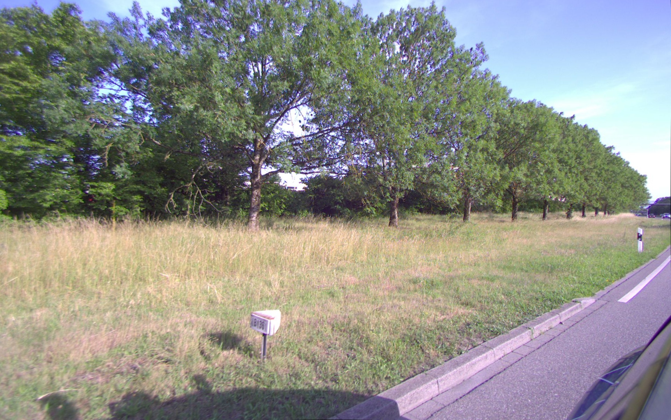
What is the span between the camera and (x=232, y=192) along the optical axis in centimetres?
2530

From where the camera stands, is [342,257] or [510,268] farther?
[342,257]

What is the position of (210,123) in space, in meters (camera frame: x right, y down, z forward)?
(-3.39, -2.25, 9.80)

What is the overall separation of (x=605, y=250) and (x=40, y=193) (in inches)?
794

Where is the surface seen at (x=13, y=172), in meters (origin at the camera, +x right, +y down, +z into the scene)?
(-12.44, -1.25, 13.58)

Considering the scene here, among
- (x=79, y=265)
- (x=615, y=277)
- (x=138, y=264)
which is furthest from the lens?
(x=615, y=277)

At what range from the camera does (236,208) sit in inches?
976

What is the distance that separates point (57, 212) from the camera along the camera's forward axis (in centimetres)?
1299

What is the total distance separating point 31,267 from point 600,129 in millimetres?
58002

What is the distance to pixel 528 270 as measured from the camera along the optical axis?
8.22 m

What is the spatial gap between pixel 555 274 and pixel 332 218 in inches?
748

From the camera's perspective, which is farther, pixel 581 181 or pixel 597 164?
pixel 597 164

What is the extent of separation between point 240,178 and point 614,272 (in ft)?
76.2

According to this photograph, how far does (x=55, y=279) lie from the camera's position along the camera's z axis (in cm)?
615

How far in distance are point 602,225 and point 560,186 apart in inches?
333

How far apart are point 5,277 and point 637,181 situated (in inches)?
2737

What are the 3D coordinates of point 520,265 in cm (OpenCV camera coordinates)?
(487, 147, 893)

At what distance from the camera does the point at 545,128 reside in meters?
24.9

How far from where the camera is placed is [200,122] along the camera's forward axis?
30.9 ft

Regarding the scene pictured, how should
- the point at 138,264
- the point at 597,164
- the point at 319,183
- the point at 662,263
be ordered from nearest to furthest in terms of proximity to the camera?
the point at 138,264 → the point at 662,263 → the point at 319,183 → the point at 597,164

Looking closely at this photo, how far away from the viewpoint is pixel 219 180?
23.2m

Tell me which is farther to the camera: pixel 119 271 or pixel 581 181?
pixel 581 181

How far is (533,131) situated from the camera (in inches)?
983
